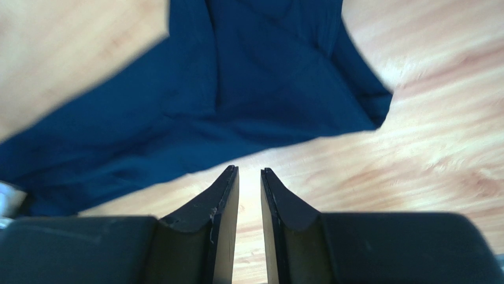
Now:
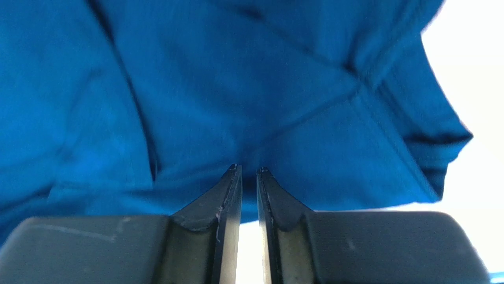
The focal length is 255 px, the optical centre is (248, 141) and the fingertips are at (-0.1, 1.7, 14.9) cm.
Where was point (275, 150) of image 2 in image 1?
[282, 95]
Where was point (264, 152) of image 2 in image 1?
[276, 97]
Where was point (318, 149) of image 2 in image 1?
[305, 94]
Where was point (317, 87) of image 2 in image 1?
[301, 57]
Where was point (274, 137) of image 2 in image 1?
[281, 88]
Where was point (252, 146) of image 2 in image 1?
[270, 93]
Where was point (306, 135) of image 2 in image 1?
[299, 85]
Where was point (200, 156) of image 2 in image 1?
[241, 98]
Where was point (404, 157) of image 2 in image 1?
[350, 98]
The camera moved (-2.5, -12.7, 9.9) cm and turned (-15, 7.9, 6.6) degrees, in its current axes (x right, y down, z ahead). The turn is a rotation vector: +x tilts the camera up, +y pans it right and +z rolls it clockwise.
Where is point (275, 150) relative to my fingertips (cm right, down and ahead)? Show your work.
Same point in image 1: (282, 95)
Lens distortion: small
Corrected for the turn = (282, 95) rotated by (15, -7.9, -6.6) degrees = (238, 20)
Parallax in y = 20 - 150 = -130 px
Pixels from centre = 20 - 141 = -121 px
Depth = (focal length * move down - pixels from centre * move ahead) / parallax = (255 * (-12.7) - (-121) * 9.9) / (-130) = (-3238.5 - (-1197.9)) / (-130) = -2040.6 / (-130) = 15.7 cm
Right of the camera = (x - centre x) * depth / focal length = (275 - 248) * 15.7 / 255 = 1.7 cm
Down from the camera = (y - centre y) * depth / focal length = (150 - 141) * 15.7 / 255 = 0.6 cm
From the fingertips = (right, down, depth) - fingertips = (1.7, 0.6, 15.7) - (-0.1, 1.7, 14.9) = (1.8, -1.1, 0.8) cm
Between the fingers? maybe
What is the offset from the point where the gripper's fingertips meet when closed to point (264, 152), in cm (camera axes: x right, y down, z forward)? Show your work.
Same point in image 1: (276, 97)
Lens distortion: small
Corrected for the turn = (276, 97) rotated by (15, -7.9, -6.6) degrees = (232, 22)
Parallax in y = 22 - 152 = -130 px
Pixels from centre = 22 - 141 = -119 px
Depth = (focal length * move down - pixels from centre * move ahead) / parallax = (255 * (-12.7) - (-119) * 9.9) / (-130) = (-3238.5 - (-1178.1)) / (-130) = -2060.4 / (-130) = 15.8 cm
Right of the camera = (x - centre x) * depth / focal length = (264 - 248) * 15.8 / 255 = 1.0 cm
Down from the camera = (y - centre y) * depth / focal length = (152 - 141) * 15.8 / 255 = 0.7 cm
From the fingertips = (right, down, depth) - fingertips = (1.0, 0.7, 15.8) - (-0.1, 1.7, 14.9) = (1.1, -1.0, 0.9) cm
Between the fingers? maybe
